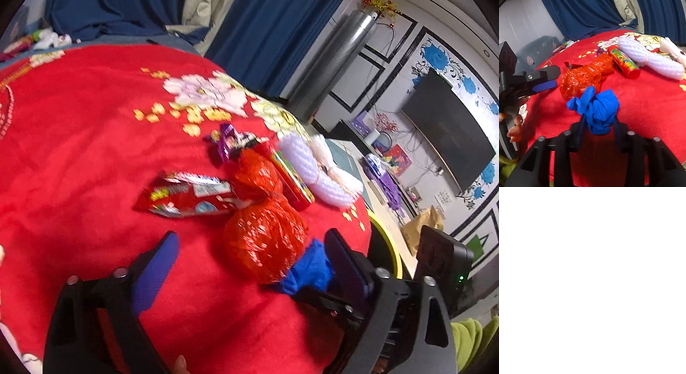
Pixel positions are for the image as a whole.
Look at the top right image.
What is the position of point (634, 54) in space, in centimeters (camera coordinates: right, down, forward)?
(8.1, -7.7, 14.6)

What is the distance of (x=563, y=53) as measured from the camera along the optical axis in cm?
48.3

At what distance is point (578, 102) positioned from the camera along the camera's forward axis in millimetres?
120

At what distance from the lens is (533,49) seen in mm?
1095

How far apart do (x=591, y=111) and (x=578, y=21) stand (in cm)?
168.8

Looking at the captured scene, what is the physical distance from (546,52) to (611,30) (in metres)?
1.176

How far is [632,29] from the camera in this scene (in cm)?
83.4

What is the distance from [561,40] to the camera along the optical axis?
1570 mm

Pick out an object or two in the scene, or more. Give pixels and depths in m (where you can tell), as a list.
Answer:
- blue crumpled wad (598, 106): 0.103 m
- red net bag (582, 80)
- red floral blanket (657, 106): 0.095 m

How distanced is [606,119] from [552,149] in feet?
0.221

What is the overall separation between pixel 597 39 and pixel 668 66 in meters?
0.456

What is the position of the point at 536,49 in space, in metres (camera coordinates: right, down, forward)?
(-0.976, -0.758, 1.157)

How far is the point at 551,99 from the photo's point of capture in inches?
7.99

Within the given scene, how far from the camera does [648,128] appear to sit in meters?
0.087

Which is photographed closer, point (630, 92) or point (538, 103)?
point (630, 92)

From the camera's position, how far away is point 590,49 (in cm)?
34.8

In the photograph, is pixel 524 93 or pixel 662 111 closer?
pixel 662 111

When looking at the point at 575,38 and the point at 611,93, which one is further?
the point at 575,38
